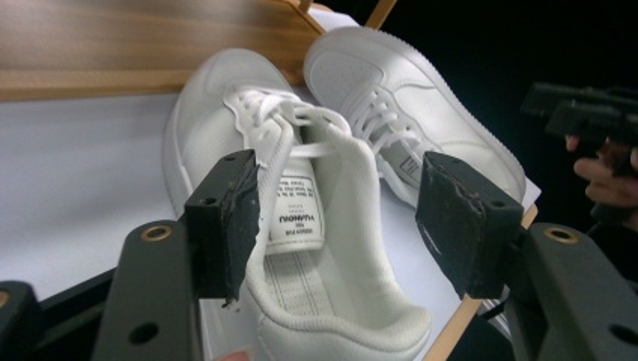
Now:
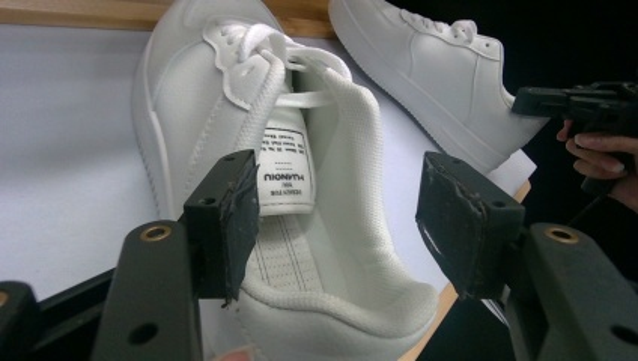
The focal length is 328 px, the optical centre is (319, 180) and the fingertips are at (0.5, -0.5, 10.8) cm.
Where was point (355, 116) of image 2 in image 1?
[355, 163]
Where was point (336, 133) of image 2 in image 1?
[339, 178]
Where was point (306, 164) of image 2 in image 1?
[315, 206]
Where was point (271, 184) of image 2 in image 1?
[286, 225]
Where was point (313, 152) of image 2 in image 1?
[321, 196]
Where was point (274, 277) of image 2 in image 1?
[291, 308]
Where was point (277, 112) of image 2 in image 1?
[290, 161]
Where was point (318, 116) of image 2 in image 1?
[324, 164]
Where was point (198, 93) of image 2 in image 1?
[222, 150]
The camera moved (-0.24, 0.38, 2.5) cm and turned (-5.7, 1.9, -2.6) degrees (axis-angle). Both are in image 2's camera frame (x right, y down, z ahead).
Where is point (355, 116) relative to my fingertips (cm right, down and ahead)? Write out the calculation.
Match in image 1: (355, 163)
Lens distortion: small
With the camera's turn undone = (355, 163) rotated by (5.7, -1.9, 2.6) degrees = (346, 132)
Parallax in y = 132 − 116 = 16 px
Pixels from centre = 132 − 180 = -48 px
Depth = (focal length × move down − pixels from centre × move ahead) ÷ parallax = (328 × 0.38 − (-48) × 2.5) ÷ 16 = (124.64 − (-120)) ÷ 16 = 244.64 ÷ 16 = 15.3 cm
Right of the camera = (x − centre x) × depth ÷ focal length = (355 − 319) × 15.3 ÷ 328 = 1.7 cm
Down from the camera = (y − centre y) × depth ÷ focal length = (116 − 180) × 15.3 ÷ 328 = -3.0 cm
Offset = (right, down, depth) − fingertips = (1.7, -3.0, 15.3) − (0.5, -0.5, 10.8) = (1.2, -2.5, 4.5) cm
Would closing now pinch that exact spot? no
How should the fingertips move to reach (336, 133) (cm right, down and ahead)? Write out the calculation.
Match in image 1: (339, 178)
Lens distortion: small
With the camera's turn undone = (339, 178) rotated by (5.7, -1.9, 2.6) degrees = (329, 146)
Parallax in y = 146 − 133 = 13 px
Pixels from centre = 146 − 180 = -34 px
Depth = (focal length × move down − pixels from centre × move ahead) ÷ parallax = (328 × 0.38 − (-34) × 2.5) ÷ 13 = (124.64 − (-85)) ÷ 13 = 209.64 ÷ 13 = 16.1 cm
Right of the camera = (x − centre x) × depth ÷ focal length = (336 − 319) × 16.1 ÷ 328 = 0.8 cm
Down from the camera = (y − centre y) × depth ÷ focal length = (133 − 180) × 16.1 ÷ 328 = -2.3 cm
Offset = (right, down, depth) − fingertips = (0.8, -2.3, 16.1) − (0.5, -0.5, 10.8) = (0.3, -1.8, 5.3) cm
Would closing now pinch that exact spot? no
